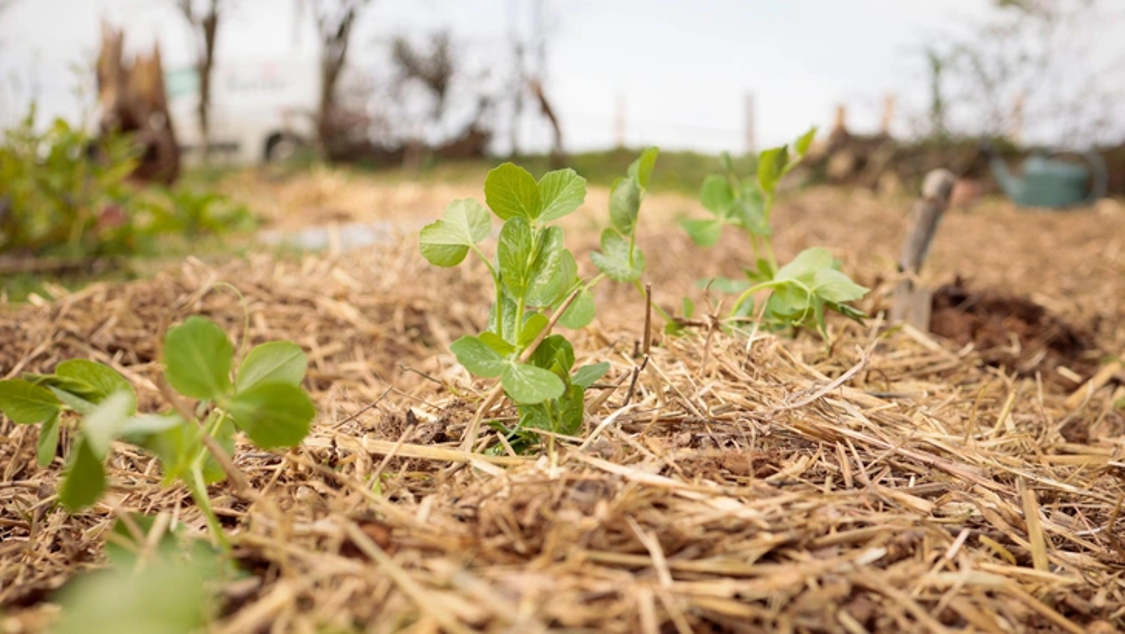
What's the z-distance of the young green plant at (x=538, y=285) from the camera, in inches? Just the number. 17.6
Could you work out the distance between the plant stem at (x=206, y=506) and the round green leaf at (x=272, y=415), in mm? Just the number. 43
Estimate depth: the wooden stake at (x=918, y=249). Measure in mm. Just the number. 882
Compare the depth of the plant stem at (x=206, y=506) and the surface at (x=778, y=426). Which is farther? surface at (x=778, y=426)
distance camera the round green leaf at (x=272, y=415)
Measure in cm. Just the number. 35.6
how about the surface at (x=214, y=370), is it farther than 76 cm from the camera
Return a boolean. False
